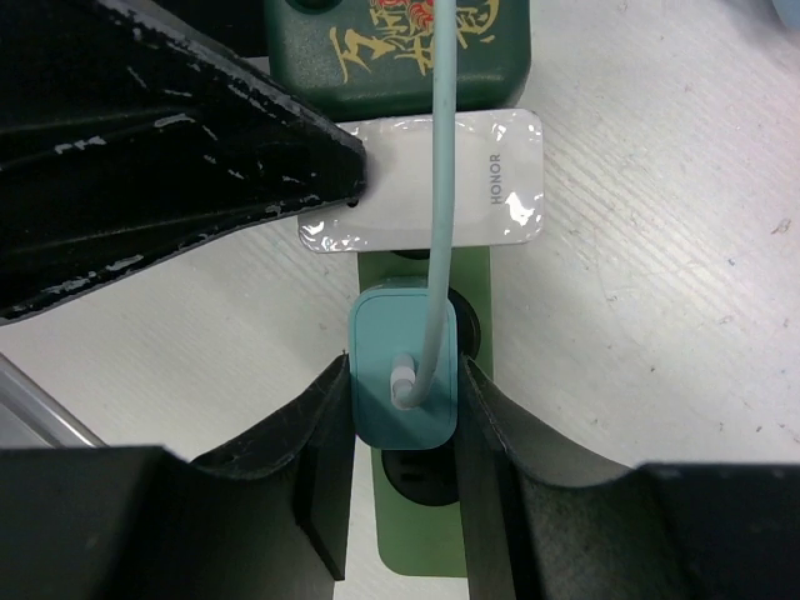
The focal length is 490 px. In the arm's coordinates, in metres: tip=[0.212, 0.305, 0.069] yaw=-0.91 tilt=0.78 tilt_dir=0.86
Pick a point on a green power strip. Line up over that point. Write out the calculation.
Green power strip: at (420, 551)
Going straight down, the gripper lands at: (405, 366)
Error right in the picture ≈ 0.003 m
Error up in the picture ≈ -0.068 m
Picture right, in the arm's axes = (cos(yaw), sin(yaw)) = (cos(-0.91), sin(-0.91)) = (0.614, -0.790)
Picture up, in the arm's axes = (-sin(yaw), cos(yaw)) = (0.790, 0.614)
Move = error right * picture right + error up * picture up = 0.003 * (0.614, -0.790) + (-0.068) * (0.790, 0.614) = (-0.052, -0.044) m
New position = tip + move = (0.212, 0.305) + (-0.052, -0.044) = (0.160, 0.261) m
Length of the move = sqrt((-0.052)^2 + (-0.044)^2) = 0.068 m
Lined up to begin with (within 0.02 m)? 0.068 >= 0.02, so no
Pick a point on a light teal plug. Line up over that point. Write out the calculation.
Light teal plug: at (381, 338)
Going straight down, the gripper lands at: (405, 366)
Error right in the picture ≈ -0.001 m
Error up in the picture ≈ 0.013 m
Picture right, in the arm's axes = (cos(yaw), sin(yaw)) = (cos(-0.91), sin(-0.91)) = (0.614, -0.790)
Picture up, in the arm's axes = (-sin(yaw), cos(yaw)) = (0.790, 0.614)
Move = error right * picture right + error up * picture up = -0.001 * (0.614, -0.790) + 0.013 * (0.790, 0.614) = (0.010, 0.009) m
New position = tip + move = (0.212, 0.305) + (0.010, 0.009) = (0.222, 0.314) m
Length of the move = sqrt(0.010^2 + 0.009^2) = 0.013 m
Lined up to begin with (within 0.02 m)? 0.013 < 0.02, so yes
